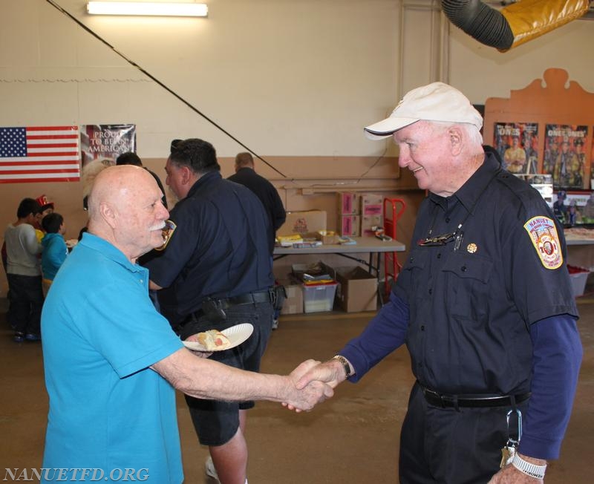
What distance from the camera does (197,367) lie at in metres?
1.64

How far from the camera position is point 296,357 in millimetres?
5191

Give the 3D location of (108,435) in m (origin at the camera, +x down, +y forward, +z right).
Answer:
(0.57, 1.64, -0.55)

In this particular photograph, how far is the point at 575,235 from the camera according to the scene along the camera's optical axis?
22.9ft

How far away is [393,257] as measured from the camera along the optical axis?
714 centimetres

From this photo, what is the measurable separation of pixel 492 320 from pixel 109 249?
3.82 feet

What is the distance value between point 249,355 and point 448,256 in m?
1.41

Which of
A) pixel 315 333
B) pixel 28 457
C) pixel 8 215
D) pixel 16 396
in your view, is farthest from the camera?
pixel 8 215

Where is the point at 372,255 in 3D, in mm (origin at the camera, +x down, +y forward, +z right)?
(189, 7680, 1037)

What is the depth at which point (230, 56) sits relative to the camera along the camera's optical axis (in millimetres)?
7191

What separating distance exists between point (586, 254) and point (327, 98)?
448 cm

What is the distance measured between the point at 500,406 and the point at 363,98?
20.9ft

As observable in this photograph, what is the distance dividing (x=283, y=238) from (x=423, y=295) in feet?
16.0

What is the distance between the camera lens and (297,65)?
735 cm

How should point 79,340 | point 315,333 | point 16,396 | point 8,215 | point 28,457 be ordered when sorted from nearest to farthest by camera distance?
1. point 79,340
2. point 28,457
3. point 16,396
4. point 315,333
5. point 8,215

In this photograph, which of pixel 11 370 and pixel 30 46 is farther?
pixel 30 46

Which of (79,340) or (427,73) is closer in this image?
(79,340)

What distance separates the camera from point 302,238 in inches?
268

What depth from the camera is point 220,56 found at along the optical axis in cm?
718

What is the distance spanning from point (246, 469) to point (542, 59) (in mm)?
7128

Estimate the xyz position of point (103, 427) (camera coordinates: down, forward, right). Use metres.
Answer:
(0.54, 1.63, -0.56)

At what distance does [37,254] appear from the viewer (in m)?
5.78
